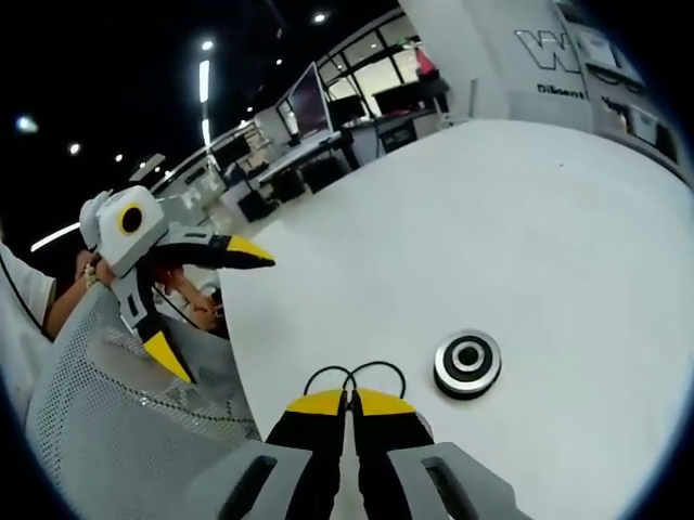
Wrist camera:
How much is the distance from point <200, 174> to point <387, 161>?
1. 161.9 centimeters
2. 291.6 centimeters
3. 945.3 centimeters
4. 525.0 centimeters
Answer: 4
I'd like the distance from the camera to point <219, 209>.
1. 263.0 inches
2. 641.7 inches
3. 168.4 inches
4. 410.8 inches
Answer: 3
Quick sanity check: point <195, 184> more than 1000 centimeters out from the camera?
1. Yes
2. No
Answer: 2
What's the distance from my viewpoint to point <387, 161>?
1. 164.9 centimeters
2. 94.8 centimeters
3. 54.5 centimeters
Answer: 3
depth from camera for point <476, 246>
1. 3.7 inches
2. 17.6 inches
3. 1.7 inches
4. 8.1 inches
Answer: 4
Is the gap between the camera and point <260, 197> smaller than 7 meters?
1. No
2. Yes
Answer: 2
